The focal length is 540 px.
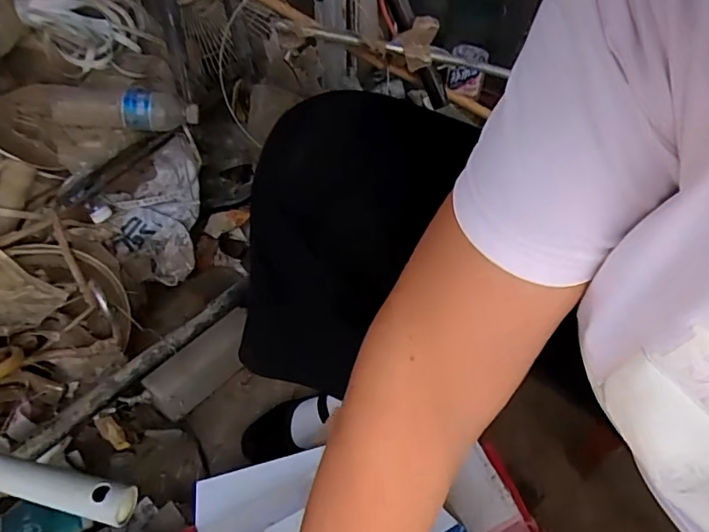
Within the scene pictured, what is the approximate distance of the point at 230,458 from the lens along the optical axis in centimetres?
77.6

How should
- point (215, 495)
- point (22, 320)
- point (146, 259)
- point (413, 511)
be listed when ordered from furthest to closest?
point (146, 259), point (22, 320), point (215, 495), point (413, 511)

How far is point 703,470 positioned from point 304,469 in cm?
46.0

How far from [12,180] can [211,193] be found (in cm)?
31.4

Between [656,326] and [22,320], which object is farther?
[22,320]

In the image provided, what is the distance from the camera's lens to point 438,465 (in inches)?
11.73

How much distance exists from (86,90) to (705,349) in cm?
94.0

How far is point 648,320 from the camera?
0.212 metres

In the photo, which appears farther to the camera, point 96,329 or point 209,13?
point 209,13

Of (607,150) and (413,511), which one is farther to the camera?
(413,511)

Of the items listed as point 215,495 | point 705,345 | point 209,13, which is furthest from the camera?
point 209,13

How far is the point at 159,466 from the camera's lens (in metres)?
0.756

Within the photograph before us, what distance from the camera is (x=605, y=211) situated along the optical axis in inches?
8.28

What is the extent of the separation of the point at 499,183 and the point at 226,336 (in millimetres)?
634

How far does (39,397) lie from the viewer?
674 mm

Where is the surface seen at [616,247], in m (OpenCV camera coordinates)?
(0.108, -0.008, 0.221)

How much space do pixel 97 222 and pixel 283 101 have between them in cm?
36.8

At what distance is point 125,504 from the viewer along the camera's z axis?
0.445 metres

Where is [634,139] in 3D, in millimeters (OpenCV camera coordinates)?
(101, -46, 193)

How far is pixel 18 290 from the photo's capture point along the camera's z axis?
2.380ft

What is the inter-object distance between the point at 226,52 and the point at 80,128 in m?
0.316

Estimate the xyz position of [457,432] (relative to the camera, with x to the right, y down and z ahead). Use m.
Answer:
(0.057, 0.093, 0.299)

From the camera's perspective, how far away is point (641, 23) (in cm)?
17.5
